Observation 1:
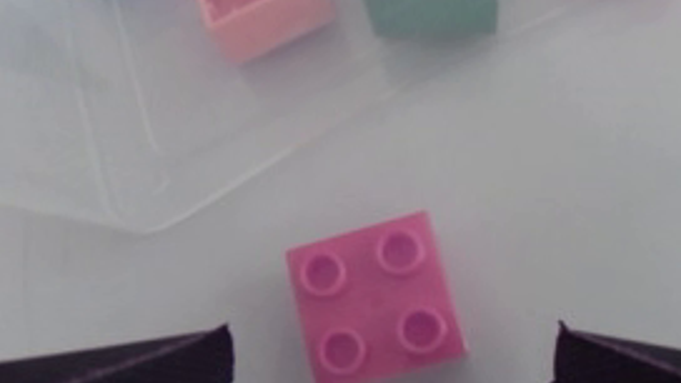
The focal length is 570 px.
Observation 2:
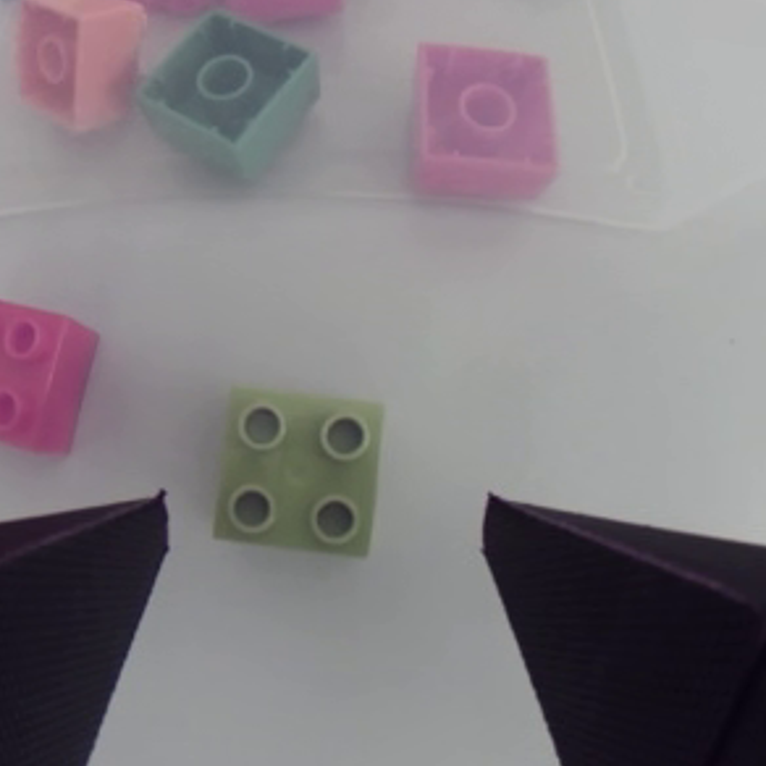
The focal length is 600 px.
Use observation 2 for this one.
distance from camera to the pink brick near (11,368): 11.9 cm.
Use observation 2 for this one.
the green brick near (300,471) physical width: 3.0 cm.
